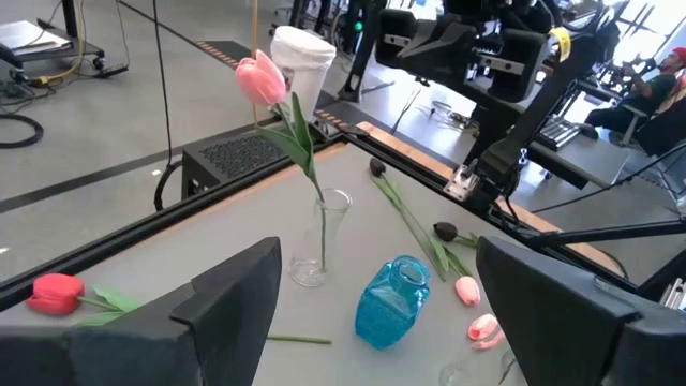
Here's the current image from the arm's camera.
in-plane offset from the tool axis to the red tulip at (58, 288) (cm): 31 left, 16 down
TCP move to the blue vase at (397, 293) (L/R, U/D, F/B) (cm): 5 right, 18 down, 23 forward
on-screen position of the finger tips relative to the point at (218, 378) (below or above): above
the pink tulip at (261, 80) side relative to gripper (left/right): left
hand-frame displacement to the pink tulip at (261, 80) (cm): 8 left, 5 up, 20 forward
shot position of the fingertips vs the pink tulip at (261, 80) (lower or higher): lower
